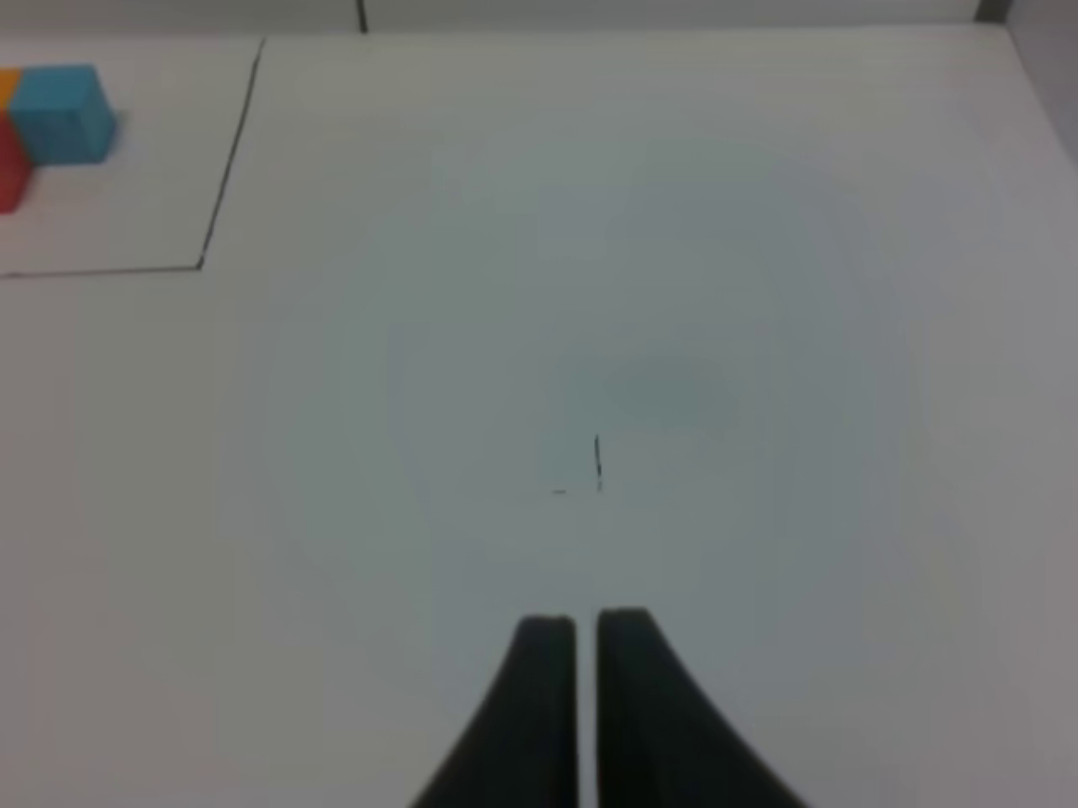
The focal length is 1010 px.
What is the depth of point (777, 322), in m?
0.510
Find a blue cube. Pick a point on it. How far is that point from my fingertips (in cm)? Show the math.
Where the fingertips would meet: pixel (574, 671), depth ≈ 12.0 cm
Blue cube: pixel (61, 116), depth ≈ 57.5 cm
Ahead = object depth - fingertip depth = 57.5 - 12.0 = 45.5 cm
Right of the fingertips ≈ -27.0 cm
Down from the fingertips ≈ -19.6 cm
Straight-line distance = sqrt(ahead^2 + right^2 + down^2) = sqrt(45.5^2 + (-27.0)^2 + (-19.6)^2) = 56.4 cm
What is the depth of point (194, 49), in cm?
69.3
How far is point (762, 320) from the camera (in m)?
0.512
